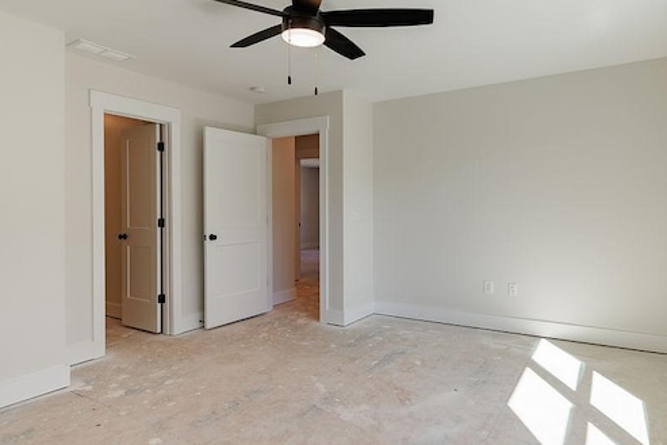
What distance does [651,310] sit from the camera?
320cm

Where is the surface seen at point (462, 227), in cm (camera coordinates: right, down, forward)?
(137, 5, 415)

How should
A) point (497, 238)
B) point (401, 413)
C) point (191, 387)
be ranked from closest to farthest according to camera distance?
point (401, 413) → point (191, 387) → point (497, 238)

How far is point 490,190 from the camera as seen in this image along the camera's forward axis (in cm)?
396

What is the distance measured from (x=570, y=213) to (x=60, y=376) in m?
4.27

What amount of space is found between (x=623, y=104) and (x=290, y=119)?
129 inches

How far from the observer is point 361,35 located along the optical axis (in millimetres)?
2790

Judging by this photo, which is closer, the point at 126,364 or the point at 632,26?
the point at 632,26

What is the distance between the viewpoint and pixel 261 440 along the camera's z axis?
2.22m

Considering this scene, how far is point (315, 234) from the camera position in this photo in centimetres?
1211

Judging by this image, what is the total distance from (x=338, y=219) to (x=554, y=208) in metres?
2.11

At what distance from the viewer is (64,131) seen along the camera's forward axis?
3.06 metres

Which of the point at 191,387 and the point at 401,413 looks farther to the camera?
the point at 191,387

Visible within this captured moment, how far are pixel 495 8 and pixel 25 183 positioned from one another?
128 inches

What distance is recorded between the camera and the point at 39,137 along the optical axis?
2.87 meters

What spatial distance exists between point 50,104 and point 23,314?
1429 millimetres

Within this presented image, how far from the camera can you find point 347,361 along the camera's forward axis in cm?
327

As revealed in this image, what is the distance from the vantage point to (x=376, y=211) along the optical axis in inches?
186

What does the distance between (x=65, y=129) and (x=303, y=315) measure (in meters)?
2.89

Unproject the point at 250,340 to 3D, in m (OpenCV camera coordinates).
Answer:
(-0.76, 1.10, 3.88)

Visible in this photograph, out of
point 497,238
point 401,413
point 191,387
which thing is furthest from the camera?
point 497,238

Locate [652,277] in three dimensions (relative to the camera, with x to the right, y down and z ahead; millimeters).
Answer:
(2697, 468, 3189)

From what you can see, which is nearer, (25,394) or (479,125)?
(25,394)
